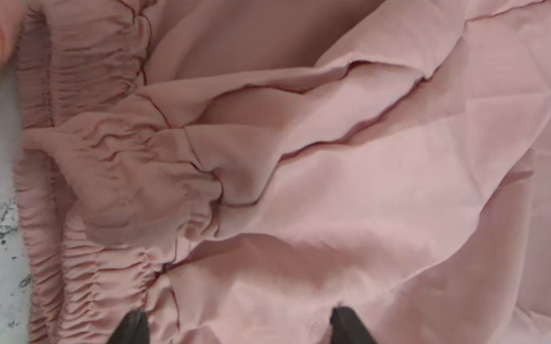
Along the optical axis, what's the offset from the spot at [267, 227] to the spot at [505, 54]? ~134 mm
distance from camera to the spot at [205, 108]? ~139 mm
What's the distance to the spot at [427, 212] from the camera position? ~218 mm
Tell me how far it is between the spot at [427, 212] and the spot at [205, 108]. ~132 mm
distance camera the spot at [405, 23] ~186 mm
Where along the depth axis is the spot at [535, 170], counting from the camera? ~364 mm
